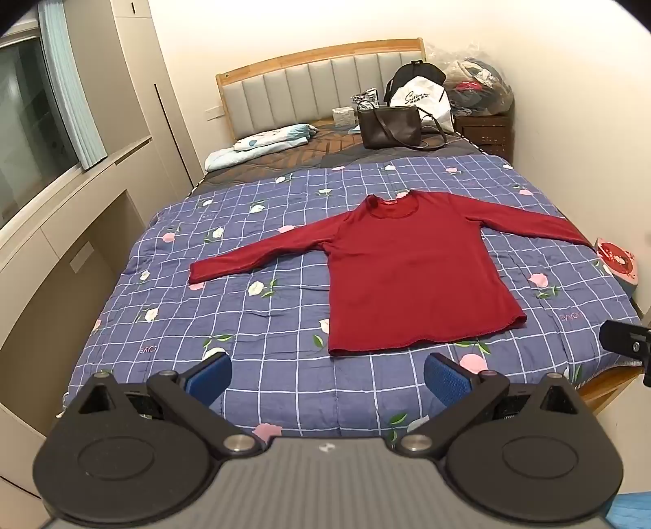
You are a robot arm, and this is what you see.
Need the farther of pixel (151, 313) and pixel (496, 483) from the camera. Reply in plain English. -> Checking pixel (151, 313) against pixel (496, 483), the farther from the camera turns out to be pixel (151, 313).
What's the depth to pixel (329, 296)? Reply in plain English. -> The estimated depth of pixel (329, 296) from the camera is 633 millimeters.
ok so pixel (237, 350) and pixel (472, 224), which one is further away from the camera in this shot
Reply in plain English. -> Of pixel (237, 350) and pixel (472, 224), the one farther from the camera is pixel (472, 224).
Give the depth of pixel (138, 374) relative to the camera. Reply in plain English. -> The distance between the lens and pixel (138, 374) is 567 millimeters.
